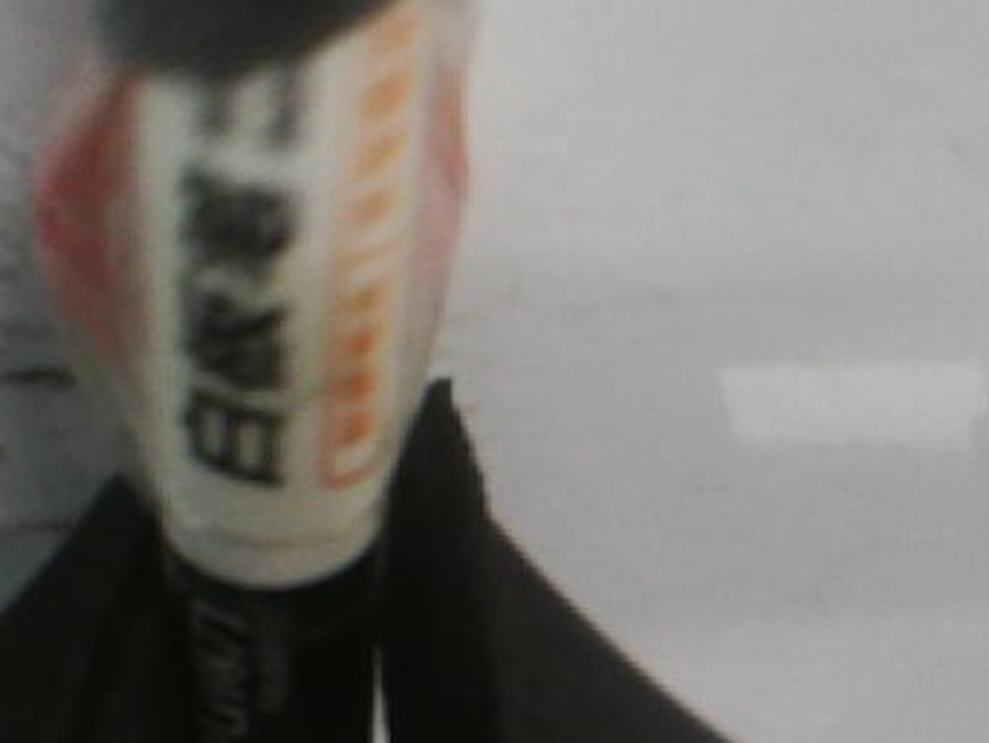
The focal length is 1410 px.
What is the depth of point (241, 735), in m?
0.104
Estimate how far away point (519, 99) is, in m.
0.104
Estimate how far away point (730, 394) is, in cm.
11.8
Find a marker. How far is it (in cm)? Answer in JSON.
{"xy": [253, 160], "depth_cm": 8.1}
